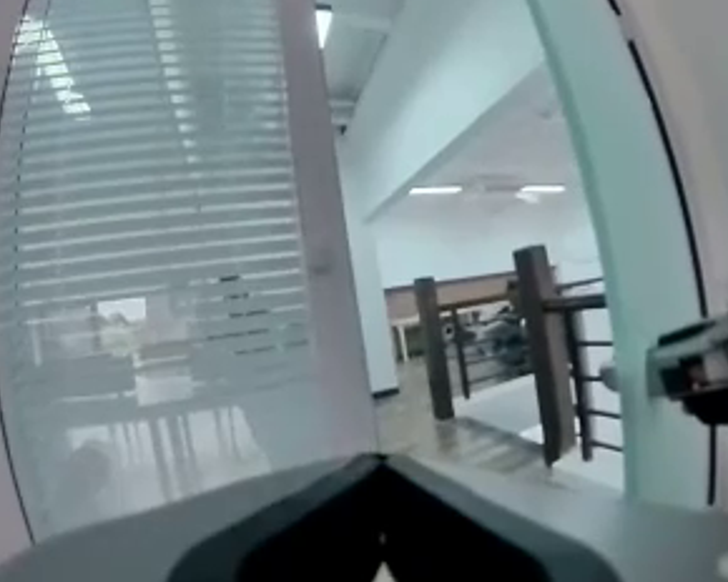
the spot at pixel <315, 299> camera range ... 17.0 in.
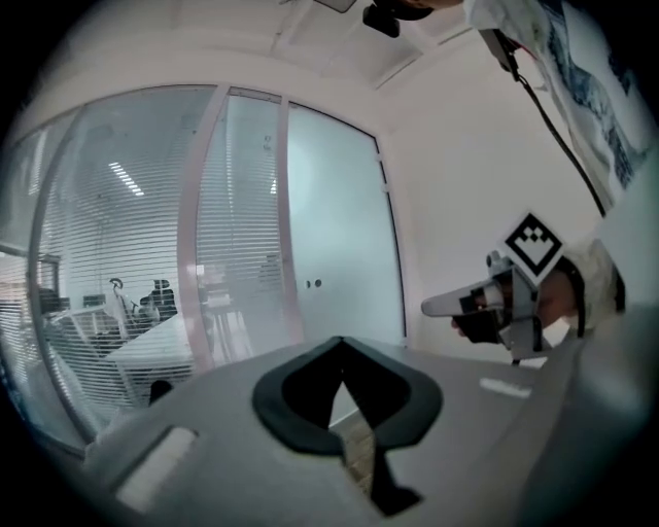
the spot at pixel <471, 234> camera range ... 35.5 in.
